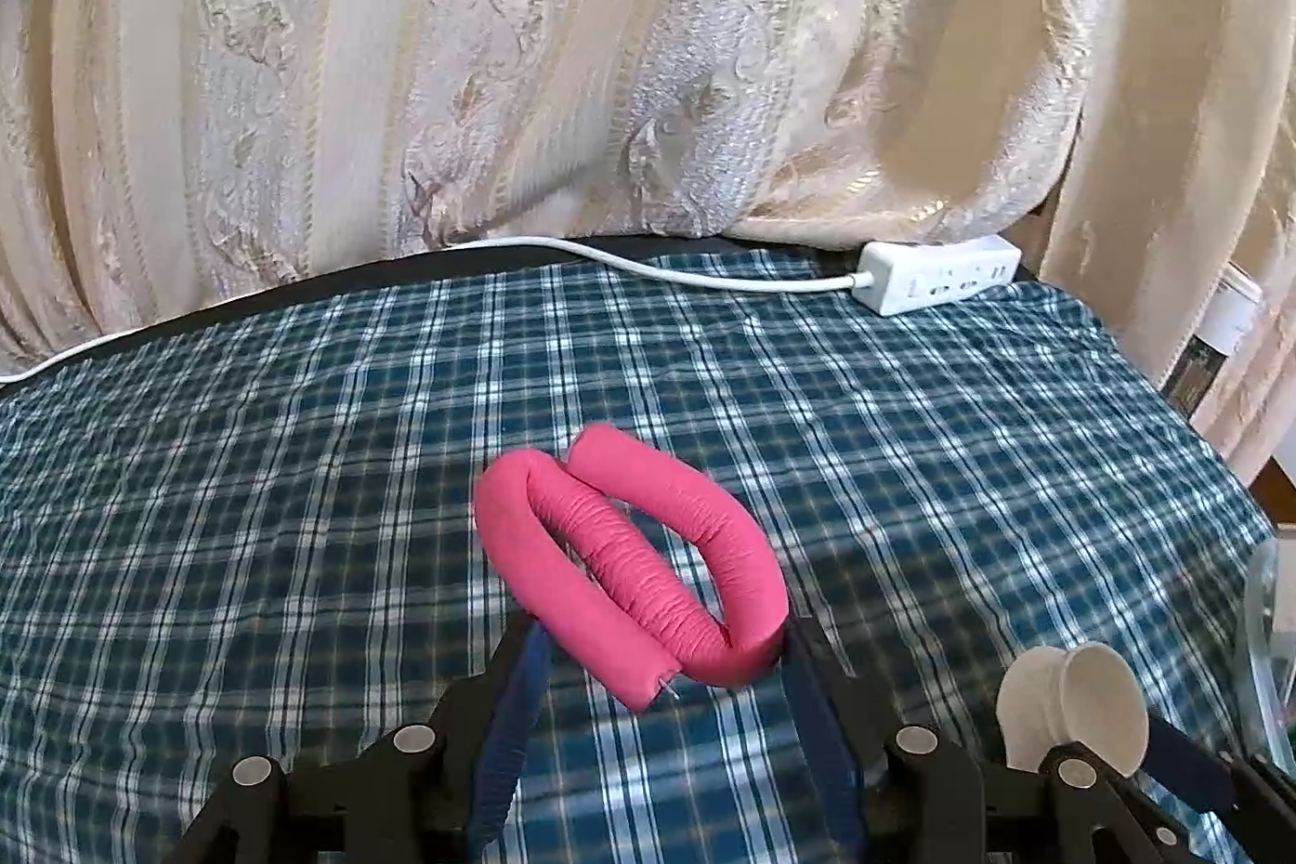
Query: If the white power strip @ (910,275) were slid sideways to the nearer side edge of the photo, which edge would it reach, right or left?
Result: Right.
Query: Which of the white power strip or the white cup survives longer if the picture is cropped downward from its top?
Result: The white cup.
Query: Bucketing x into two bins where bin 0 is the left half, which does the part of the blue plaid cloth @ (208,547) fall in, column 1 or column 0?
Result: Column 0.
